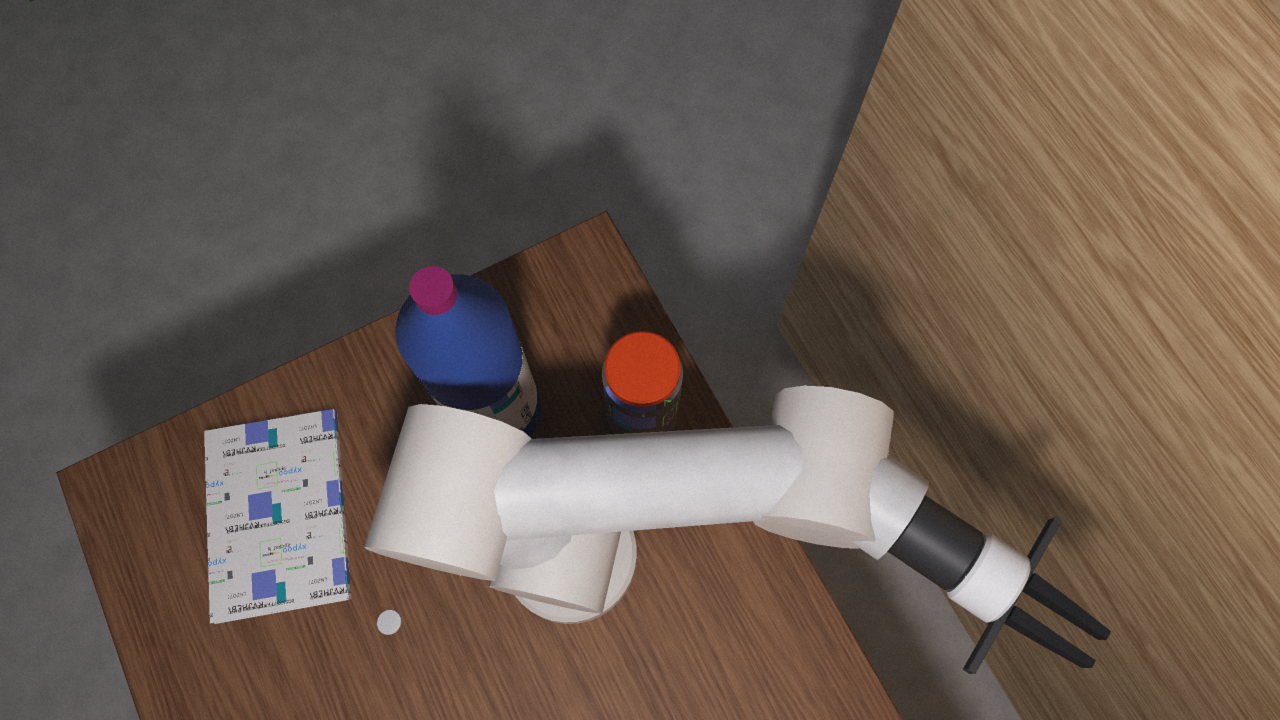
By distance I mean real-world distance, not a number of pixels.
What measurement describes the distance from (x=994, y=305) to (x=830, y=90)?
1069 mm

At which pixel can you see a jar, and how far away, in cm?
(642, 384), 78.4 cm

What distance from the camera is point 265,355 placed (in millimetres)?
1803

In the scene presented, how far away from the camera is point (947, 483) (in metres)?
1.413

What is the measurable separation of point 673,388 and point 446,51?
1.489 m

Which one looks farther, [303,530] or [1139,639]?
[1139,639]

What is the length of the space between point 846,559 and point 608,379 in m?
1.033

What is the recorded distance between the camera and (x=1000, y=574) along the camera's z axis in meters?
0.676

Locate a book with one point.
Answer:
(275, 516)

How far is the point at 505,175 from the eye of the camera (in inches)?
75.94

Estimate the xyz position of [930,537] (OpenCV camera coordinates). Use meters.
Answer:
(0.213, 0.130, 0.688)

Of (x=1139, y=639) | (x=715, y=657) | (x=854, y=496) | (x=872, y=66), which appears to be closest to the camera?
(x=854, y=496)

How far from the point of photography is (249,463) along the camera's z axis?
35.74 inches

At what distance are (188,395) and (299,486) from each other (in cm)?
102.6

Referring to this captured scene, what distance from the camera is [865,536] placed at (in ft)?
2.238

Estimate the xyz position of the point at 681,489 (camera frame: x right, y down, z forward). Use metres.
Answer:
(0.030, 0.093, 0.671)

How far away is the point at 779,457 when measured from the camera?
27.12 inches

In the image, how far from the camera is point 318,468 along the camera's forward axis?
90.6 cm

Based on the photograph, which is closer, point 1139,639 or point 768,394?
point 1139,639
